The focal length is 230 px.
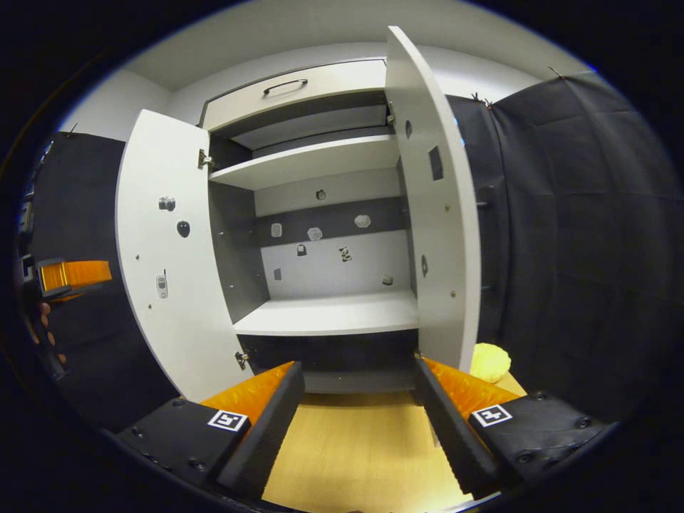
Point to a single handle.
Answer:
[286, 87]

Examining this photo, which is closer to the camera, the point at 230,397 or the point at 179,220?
the point at 230,397

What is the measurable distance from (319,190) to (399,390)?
2.395ft

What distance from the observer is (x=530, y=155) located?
2.199ft

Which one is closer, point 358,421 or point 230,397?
point 230,397

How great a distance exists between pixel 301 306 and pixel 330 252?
226mm

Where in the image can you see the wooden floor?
[361,442]

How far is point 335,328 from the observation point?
51.5 centimetres

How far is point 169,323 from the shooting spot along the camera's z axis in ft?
1.10

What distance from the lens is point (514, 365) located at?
0.77 m

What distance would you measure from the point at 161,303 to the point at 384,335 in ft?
2.37

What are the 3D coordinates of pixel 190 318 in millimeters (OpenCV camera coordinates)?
(-334, 149, 403)

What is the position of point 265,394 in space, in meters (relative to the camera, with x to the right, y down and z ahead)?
(-0.044, 0.086, 0.100)

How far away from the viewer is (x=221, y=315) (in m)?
0.52

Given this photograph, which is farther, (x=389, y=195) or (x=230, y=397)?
(x=389, y=195)

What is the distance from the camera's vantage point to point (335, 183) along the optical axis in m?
0.73

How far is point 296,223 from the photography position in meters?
0.77

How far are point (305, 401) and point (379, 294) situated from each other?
47.9cm

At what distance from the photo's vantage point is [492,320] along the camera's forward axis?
0.92 metres
